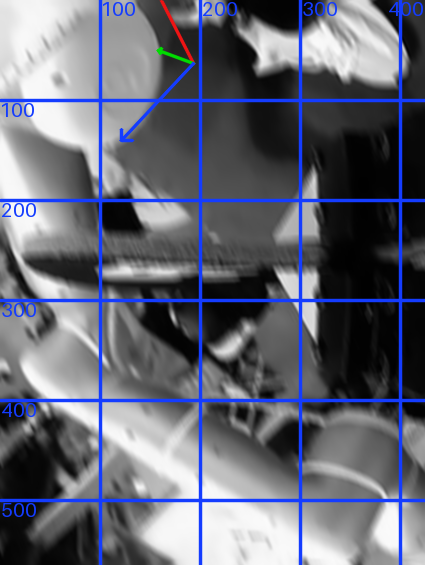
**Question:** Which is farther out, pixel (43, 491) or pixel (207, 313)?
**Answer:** pixel (43, 491)

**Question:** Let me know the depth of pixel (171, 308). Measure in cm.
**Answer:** 209

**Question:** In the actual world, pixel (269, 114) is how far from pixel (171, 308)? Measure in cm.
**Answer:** 155

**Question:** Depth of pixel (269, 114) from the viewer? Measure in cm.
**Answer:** 64

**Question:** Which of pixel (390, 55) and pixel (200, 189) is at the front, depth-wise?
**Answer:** pixel (390, 55)

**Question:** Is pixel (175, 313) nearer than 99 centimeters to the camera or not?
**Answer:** no

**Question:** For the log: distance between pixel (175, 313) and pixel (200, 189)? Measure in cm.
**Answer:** 99

